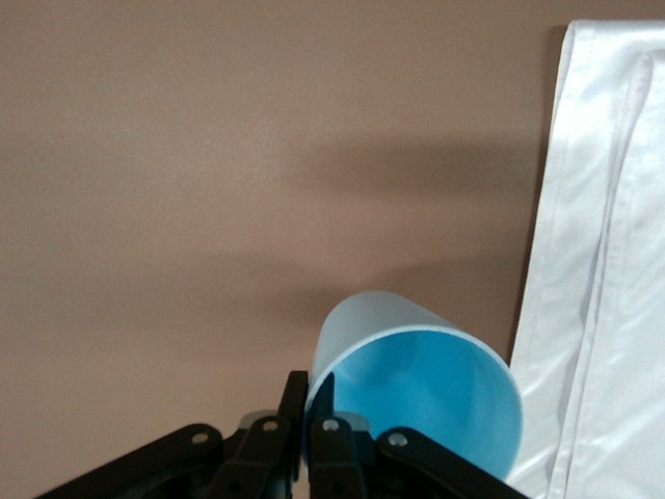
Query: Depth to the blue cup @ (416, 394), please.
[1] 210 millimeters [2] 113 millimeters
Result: 1
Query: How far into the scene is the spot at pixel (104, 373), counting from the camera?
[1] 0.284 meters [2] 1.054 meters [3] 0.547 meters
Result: 1
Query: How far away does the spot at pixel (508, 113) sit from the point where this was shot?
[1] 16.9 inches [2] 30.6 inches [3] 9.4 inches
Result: 3
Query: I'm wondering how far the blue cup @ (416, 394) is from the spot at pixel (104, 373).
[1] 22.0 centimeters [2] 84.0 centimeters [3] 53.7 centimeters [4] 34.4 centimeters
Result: 1
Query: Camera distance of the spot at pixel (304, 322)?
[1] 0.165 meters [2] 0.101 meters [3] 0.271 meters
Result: 3
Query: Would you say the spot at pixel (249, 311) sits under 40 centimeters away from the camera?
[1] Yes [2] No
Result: 1
